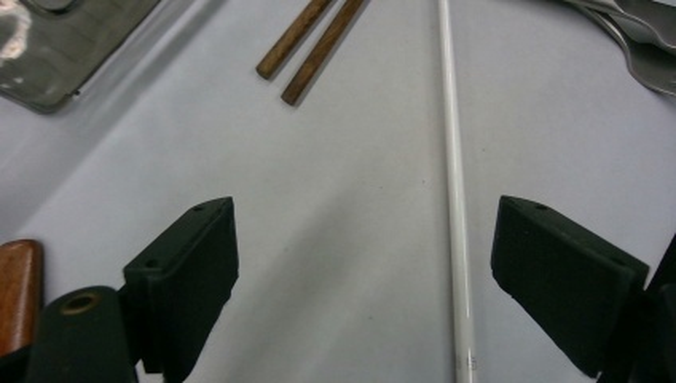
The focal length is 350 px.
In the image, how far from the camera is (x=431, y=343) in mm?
150

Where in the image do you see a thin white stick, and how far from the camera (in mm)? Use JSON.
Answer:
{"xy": [455, 198], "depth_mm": 161}

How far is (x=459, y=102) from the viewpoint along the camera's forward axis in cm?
16.9

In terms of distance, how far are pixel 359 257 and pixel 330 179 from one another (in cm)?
3.8

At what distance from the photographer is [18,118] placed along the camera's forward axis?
6.04 inches

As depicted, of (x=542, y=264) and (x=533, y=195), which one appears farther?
(x=533, y=195)

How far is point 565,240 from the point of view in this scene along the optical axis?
73 millimetres

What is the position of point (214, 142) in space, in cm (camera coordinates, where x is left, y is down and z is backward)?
(5.6, -2.2, -15.8)

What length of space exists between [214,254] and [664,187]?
209 millimetres

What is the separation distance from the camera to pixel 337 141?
0.162 metres

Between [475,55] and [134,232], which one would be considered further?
[475,55]

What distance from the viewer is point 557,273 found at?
7.6 cm

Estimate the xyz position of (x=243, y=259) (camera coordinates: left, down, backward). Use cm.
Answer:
(4.1, 2.9, -15.1)

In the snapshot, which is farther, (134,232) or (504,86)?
(504,86)

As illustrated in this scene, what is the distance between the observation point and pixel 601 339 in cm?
6.7

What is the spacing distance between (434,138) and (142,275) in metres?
0.138

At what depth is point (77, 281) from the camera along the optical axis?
145mm

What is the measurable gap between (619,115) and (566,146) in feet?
0.112
